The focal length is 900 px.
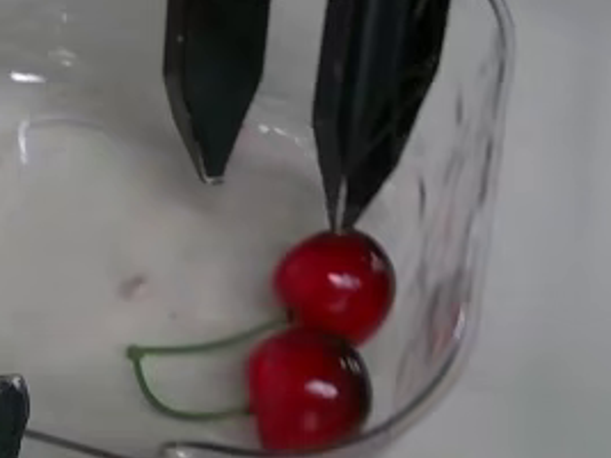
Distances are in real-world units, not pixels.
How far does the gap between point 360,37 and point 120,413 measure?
10.5 centimetres

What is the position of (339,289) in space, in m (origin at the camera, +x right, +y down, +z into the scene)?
(0.008, 0.015, 0.217)

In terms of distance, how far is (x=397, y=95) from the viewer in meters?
0.199

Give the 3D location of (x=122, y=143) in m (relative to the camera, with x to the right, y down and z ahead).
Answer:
(-0.055, -0.025, 0.270)

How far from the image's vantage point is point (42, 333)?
227mm

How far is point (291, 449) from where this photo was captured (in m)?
0.202

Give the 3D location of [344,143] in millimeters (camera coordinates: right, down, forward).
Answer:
(8, -18, 198)

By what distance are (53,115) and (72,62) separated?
0.022 m

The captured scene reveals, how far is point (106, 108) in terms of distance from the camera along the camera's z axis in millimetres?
276

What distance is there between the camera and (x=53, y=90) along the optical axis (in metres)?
0.276

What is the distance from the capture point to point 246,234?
10.15 inches

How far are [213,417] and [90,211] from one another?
7.2cm

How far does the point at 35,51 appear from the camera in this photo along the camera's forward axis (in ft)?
0.929

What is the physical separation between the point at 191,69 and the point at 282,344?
73 mm

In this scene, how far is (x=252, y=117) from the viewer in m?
0.284

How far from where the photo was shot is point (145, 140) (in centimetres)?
27.2
